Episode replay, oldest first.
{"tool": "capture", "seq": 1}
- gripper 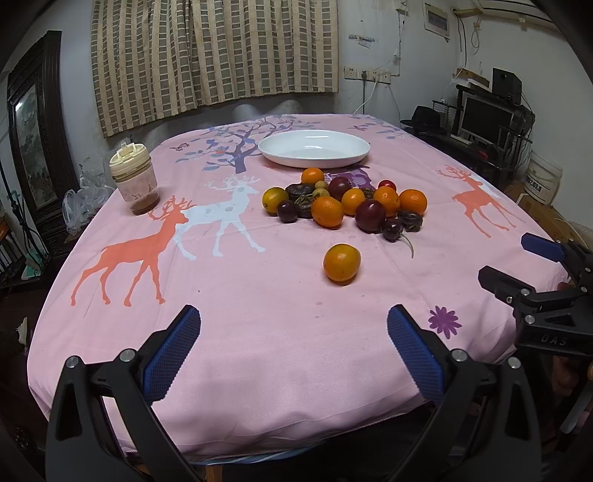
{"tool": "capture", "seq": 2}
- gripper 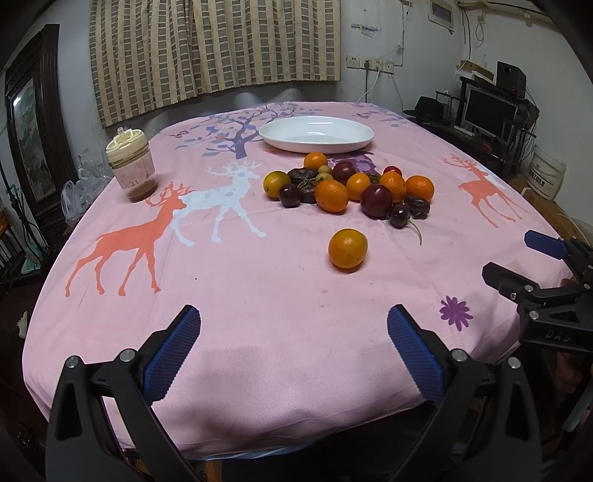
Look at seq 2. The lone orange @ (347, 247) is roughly 3.6 cm across.
